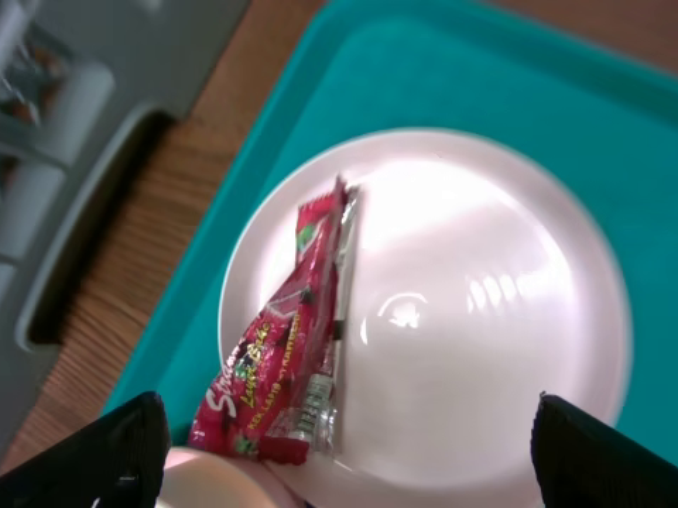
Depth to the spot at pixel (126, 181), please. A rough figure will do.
28 cm.
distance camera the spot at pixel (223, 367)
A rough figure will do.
21 cm.
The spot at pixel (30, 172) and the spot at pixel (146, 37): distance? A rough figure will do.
9 cm.
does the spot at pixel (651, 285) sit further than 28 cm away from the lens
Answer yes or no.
No.
